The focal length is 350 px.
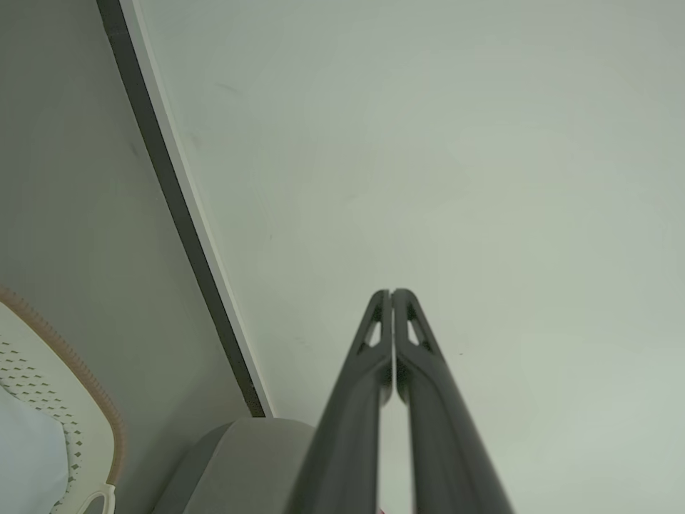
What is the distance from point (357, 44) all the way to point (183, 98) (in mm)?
321

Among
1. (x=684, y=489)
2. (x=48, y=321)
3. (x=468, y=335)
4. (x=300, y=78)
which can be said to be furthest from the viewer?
(x=684, y=489)

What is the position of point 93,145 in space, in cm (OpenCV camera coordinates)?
(-39.5, -17.7, 59.5)

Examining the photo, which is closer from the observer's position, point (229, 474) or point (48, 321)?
point (48, 321)

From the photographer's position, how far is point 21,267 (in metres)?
0.479

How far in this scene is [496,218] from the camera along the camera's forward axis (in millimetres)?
647

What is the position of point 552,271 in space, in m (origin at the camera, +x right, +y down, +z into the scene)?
(0.437, 0.030, 0.673)

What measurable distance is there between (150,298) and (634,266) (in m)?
0.961

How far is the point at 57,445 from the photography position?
0.423 meters

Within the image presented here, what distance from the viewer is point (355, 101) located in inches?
23.74

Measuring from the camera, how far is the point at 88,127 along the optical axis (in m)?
0.588

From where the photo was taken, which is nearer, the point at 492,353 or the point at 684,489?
the point at 492,353

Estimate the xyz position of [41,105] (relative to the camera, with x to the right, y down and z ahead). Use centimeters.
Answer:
(-41.4, -20.9, 51.5)

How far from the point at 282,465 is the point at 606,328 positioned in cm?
74.2

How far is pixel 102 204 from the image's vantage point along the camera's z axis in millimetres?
606

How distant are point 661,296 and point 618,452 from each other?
0.544 meters

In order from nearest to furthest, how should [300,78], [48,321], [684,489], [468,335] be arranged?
[48,321]
[300,78]
[468,335]
[684,489]

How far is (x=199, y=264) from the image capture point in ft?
2.632

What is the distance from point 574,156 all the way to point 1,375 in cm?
84.3

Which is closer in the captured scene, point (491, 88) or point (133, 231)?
point (491, 88)

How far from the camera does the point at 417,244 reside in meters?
0.699

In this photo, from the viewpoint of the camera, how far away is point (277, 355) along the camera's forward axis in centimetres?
89.6

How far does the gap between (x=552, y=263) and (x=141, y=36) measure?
2.782 feet
